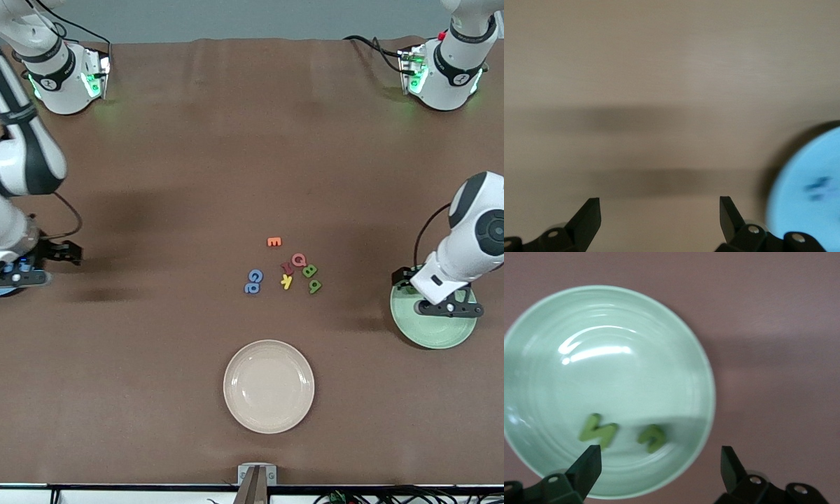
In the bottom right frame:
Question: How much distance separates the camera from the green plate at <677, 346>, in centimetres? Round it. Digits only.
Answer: 19

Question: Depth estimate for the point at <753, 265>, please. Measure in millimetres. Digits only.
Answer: 192

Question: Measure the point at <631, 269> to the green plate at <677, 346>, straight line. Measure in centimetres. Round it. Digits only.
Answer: 9

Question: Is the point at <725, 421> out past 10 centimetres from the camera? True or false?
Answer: True

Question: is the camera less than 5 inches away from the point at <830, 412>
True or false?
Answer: False

